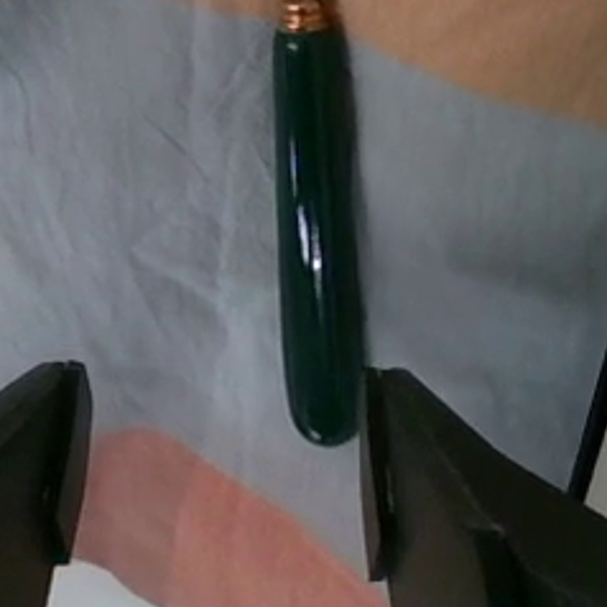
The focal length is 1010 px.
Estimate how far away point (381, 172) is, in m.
0.157
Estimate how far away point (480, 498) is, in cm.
9.4
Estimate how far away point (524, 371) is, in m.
0.160
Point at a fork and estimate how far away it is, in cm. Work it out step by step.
Location: (314, 230)
Edges: (275, 52), (346, 49)
Span in the image = √((346 - 275)² + (52 - 49)²) = 71 px
Physical span ≈ 1.1 cm
Distance = focal length · physical span / span in the image = 1010 · 1.1 / 71 = 15.6 cm
